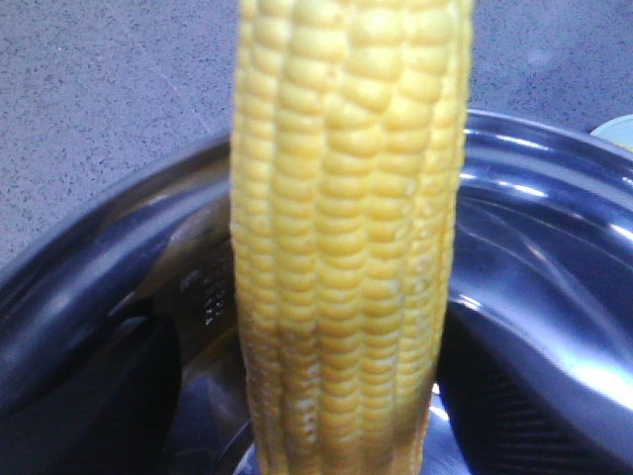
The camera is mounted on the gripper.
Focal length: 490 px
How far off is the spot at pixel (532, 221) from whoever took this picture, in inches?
~5.7 in
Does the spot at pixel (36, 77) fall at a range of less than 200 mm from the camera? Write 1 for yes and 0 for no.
0
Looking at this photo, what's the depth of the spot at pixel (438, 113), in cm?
~7.7 cm
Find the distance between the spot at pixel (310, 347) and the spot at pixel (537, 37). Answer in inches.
~15.6 in
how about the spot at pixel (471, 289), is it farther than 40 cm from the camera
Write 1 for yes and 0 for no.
0
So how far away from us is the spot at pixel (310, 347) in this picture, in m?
~0.091 m
